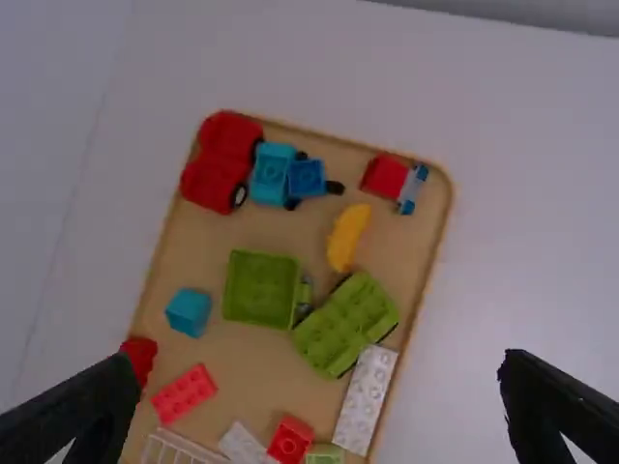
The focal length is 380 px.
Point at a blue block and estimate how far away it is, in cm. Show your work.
Pixel: (188, 311)
Edges: (181, 331), (195, 290)
Size in pixels = √((195 - 181)² + (331 - 290)²) = 43 px
Physical size ≈ 4.1 cm
Distance = focal length × physical size / size in pixels = 380 × 4.1 / 43 = 36.2 cm
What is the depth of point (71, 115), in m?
0.398
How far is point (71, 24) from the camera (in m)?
0.372
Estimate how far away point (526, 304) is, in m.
0.329
